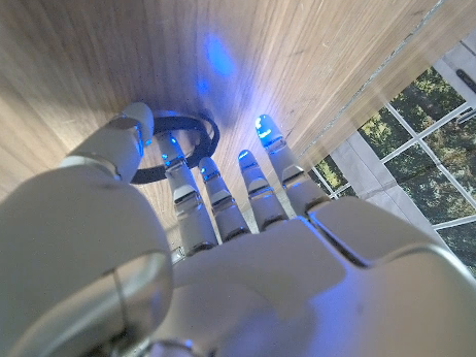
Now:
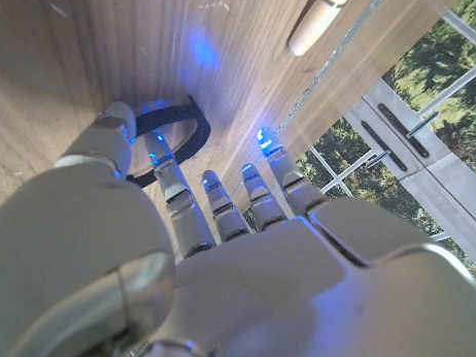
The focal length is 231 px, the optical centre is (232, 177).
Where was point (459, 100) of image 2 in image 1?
out of view
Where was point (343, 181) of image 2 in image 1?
[424, 139]
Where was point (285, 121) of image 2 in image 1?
[375, 73]
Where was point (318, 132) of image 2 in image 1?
[399, 87]
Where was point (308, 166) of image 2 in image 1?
[381, 125]
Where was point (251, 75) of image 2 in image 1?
[366, 24]
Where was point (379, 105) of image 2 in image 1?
out of view
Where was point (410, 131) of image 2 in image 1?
out of view
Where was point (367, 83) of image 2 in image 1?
[470, 24]
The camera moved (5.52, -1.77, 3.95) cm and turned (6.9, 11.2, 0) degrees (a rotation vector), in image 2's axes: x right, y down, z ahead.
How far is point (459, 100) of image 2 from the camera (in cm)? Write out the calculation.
In image 1: out of view, so can't triangulate
Depth by eye ≈ 36.8 cm
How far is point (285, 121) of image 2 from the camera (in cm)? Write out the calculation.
In image 1: (375, 73)
Lens distortion: small, but non-square pixels can throw off triangulation
Depth by eye ≈ 32.1 cm
